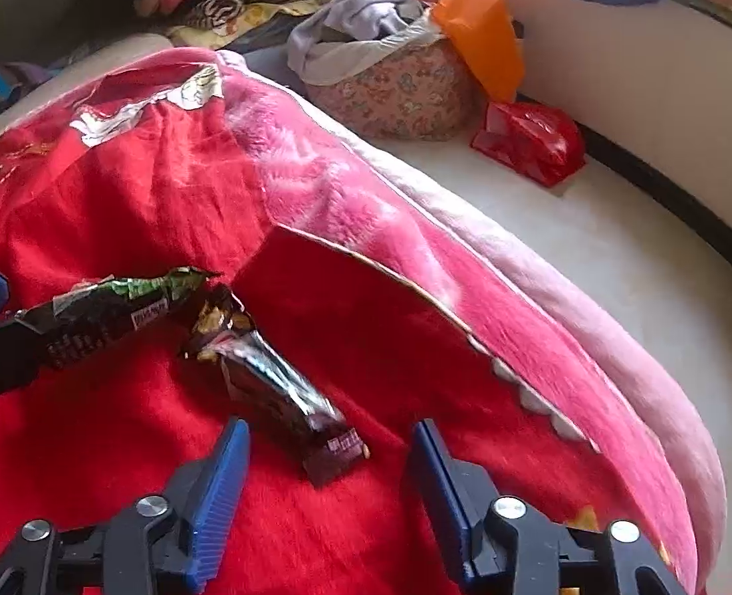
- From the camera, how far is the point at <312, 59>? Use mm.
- ~1110 mm.
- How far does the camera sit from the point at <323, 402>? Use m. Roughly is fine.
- ~0.12 m.
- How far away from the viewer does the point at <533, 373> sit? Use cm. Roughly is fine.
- ~12 cm.
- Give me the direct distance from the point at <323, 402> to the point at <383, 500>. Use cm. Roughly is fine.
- ~3 cm.
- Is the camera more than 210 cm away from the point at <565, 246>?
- No.
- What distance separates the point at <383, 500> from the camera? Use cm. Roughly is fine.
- ~11 cm.
